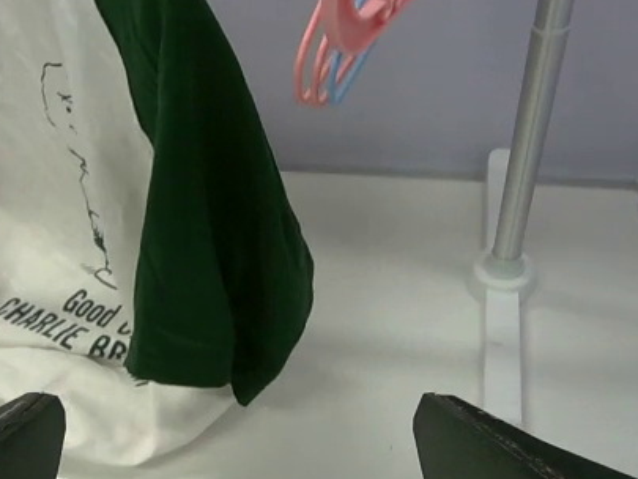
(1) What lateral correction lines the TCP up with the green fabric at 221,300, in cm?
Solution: Left by 1.1 cm
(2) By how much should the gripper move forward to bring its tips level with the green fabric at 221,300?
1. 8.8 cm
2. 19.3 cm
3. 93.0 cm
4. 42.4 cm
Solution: 2
